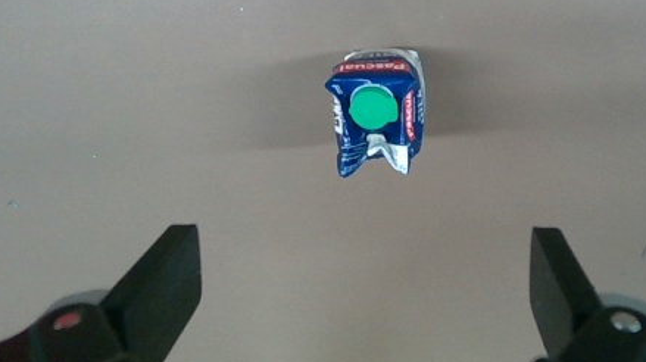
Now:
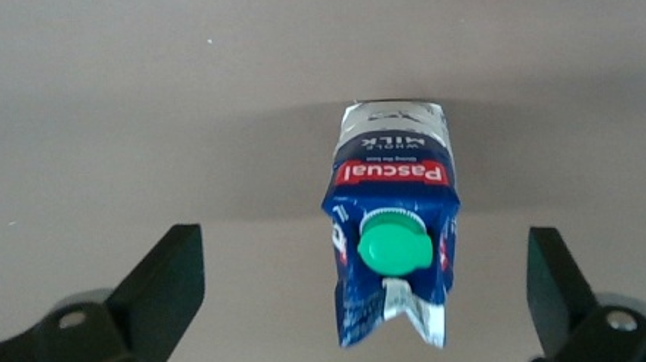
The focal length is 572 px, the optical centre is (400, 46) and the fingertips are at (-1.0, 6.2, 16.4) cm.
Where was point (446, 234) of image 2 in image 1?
[409, 102]
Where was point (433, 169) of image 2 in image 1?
[399, 64]
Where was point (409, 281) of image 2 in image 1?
[384, 134]
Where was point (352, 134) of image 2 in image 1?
[347, 61]
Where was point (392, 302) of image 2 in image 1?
[372, 146]
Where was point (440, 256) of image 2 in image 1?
[404, 113]
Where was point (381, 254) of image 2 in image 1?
[363, 113]
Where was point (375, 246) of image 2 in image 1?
[360, 108]
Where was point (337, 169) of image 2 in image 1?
[335, 68]
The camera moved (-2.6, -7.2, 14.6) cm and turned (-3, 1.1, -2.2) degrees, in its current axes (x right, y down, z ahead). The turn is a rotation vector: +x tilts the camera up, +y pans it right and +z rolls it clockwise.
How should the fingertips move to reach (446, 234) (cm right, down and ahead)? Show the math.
Same point in image 1: (409, 102)
Lens distortion: small
Corrected for the turn = (409, 102) rotated by (3, -1.1, 2.2) degrees = (396, 72)
Parallax in y = 72 - 234 = -162 px
Pixels from centre = 72 - 46 = 26 px
Depth = (focal length * move down - pixels from centre * move ahead) / parallax = (572 * (-7.2) - 26 * 14.6) / (-162) = (-4118.4 - 379.6) / (-162) = -4498 / (-162) = 27.8 cm
Right of the camera = (x - centre x) * depth / focal length = (446 - 400) * 27.8 / 572 = 2.2 cm
Down from the camera = (y - centre y) * depth / focal length = (234 - 46) * 27.8 / 572 = 9.1 cm
Offset = (right, down, depth) - fingertips = (2.2, 9.1, 27.8) - (-1.0, 6.2, 16.4) = (3.2, 2.9, 11.4) cm
Between the fingers? no
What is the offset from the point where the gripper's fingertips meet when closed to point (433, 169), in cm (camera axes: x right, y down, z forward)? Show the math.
Same point in image 1: (399, 64)
Lens distortion: small
Corrected for the turn = (399, 64) rotated by (3, -1.1, 2.2) degrees = (388, 34)
Parallax in y = 34 - 169 = -135 px
Pixels from centre = 34 - 46 = -12 px
Depth = (focal length * move down - pixels from centre * move ahead) / parallax = (572 * (-7.2) - (-12) * 14.6) / (-135) = (-4118.4 - (-175.2)) / (-135) = -3943.2 / (-135) = 29.2 cm
Right of the camera = (x - centre x) * depth / focal length = (433 - 400) * 29.2 / 572 = 1.7 cm
Down from the camera = (y - centre y) * depth / focal length = (169 - 46) * 29.2 / 572 = 6.3 cm
Offset = (right, down, depth) - fingertips = (1.7, 6.3, 29.2) - (-1.0, 6.2, 16.4) = (2.7, 0.1, 12.8) cm
Between the fingers? no
